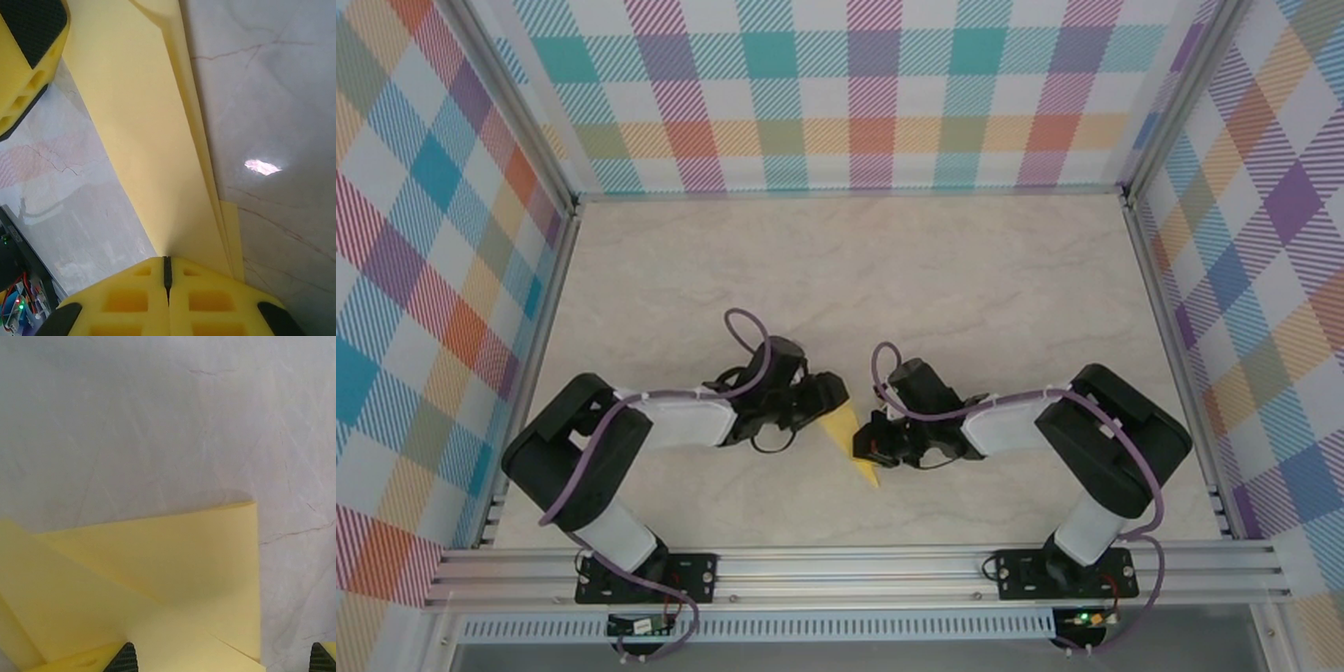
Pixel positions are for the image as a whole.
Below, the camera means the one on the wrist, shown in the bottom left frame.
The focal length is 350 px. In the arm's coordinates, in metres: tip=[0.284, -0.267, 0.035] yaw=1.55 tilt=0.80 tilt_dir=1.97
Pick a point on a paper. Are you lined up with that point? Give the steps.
Paper: pixel (179, 571)
Spot straight below the gripper: (180, 638)
Offset right in the image ≈ 0.001 m
Offset up in the image ≈ 0.021 m
Image right, in the arm's axes = (cos(yaw), sin(yaw)) = (cos(1.55), sin(1.55)) = (0.021, 1.000)
Image up, in the arm's axes = (-sin(yaw), cos(yaw)) = (-1.000, 0.021)
Move = offset right · image right + offset up · image up = 0.001 · (0.021, 1.000) + 0.021 · (-1.000, 0.021) = (-0.021, 0.001) m
Goal = tip + move = (0.284, -0.267) + (-0.021, 0.001) = (0.263, -0.266) m
Length of the move = √((-0.021)² + 0.001²) = 0.021 m
Lined up (within 0.02 m)? 0.021 ≥ 0.02, so no
